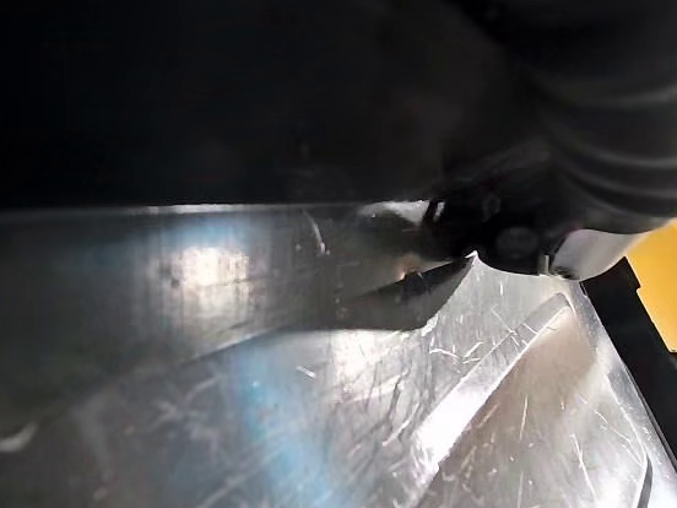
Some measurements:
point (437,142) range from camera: 8.6 centimetres.
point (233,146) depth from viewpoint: 7.6 centimetres.
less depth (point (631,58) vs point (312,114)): Point (631,58).
